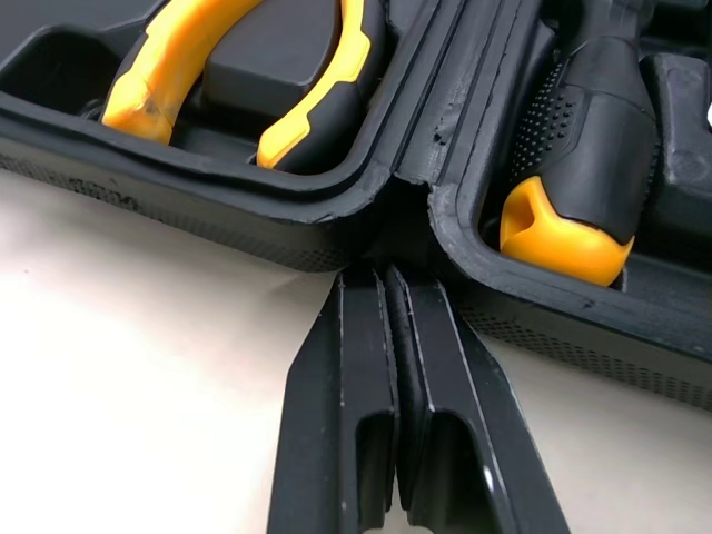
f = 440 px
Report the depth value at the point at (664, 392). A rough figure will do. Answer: Maybe 8cm.
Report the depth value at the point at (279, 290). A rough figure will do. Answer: Maybe 10cm.
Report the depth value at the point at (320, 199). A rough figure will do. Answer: Maybe 7cm.
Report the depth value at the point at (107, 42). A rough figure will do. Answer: Maybe 11cm.
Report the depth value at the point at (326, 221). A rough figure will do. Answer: Maybe 7cm.
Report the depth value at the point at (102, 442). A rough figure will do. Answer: Maybe 9cm.
